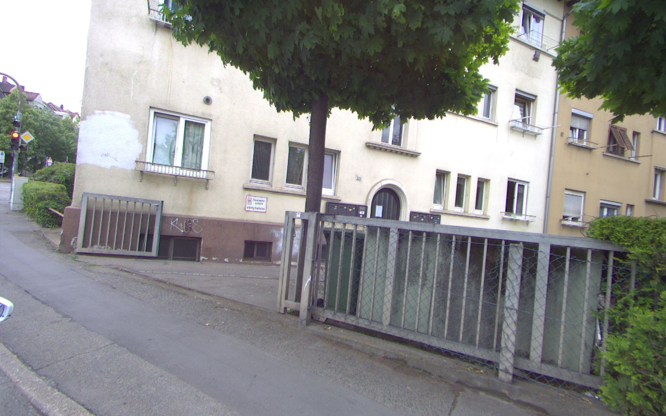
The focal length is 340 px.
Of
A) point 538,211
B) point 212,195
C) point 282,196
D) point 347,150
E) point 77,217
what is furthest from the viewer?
point 538,211

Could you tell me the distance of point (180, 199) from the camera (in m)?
7.33

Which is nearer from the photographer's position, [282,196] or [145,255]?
[145,255]

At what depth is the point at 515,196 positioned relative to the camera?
44.3 ft

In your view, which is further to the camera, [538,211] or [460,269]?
[538,211]

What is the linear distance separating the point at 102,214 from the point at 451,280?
655 cm

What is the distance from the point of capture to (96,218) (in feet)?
21.7

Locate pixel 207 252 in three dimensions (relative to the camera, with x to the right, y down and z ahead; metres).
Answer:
(-2.77, 0.75, 7.50)

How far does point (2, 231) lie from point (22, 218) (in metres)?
2.34

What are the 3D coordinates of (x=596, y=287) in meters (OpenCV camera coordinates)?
(2.11, 0.55, 2.76)

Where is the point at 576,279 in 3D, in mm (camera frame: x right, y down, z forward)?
(1994, 492, 2819)

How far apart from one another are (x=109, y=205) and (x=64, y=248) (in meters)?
1.06

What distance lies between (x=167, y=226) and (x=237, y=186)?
5.49 ft

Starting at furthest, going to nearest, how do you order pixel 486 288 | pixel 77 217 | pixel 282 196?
pixel 282 196 > pixel 77 217 > pixel 486 288

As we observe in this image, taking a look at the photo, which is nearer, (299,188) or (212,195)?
(212,195)

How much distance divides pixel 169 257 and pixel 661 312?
772cm

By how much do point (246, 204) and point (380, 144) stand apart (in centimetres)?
391

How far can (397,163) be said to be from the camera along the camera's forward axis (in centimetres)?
964

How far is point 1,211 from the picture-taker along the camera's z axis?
10.6 m

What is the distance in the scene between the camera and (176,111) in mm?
7216

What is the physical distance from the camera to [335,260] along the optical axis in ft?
13.3

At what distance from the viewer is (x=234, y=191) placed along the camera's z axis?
7.77 metres

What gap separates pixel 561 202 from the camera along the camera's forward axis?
1270 cm
